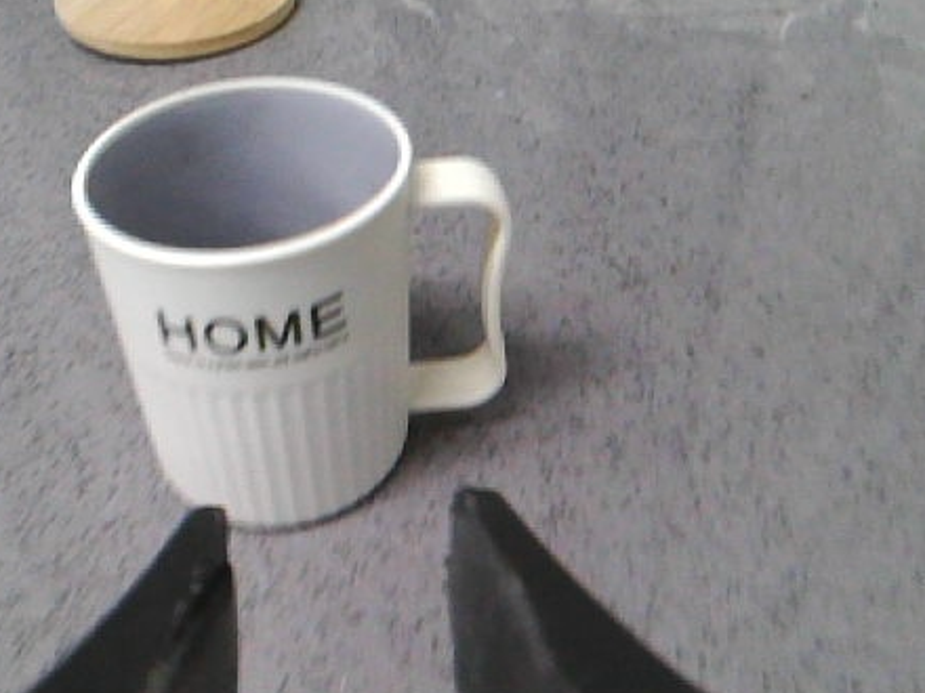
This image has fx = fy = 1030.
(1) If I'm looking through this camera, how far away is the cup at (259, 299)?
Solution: The cup at (259, 299) appears at a camera distance of 21.7 cm.
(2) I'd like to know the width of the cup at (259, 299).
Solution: Edge to edge, the cup at (259, 299) spans 9.9 cm.
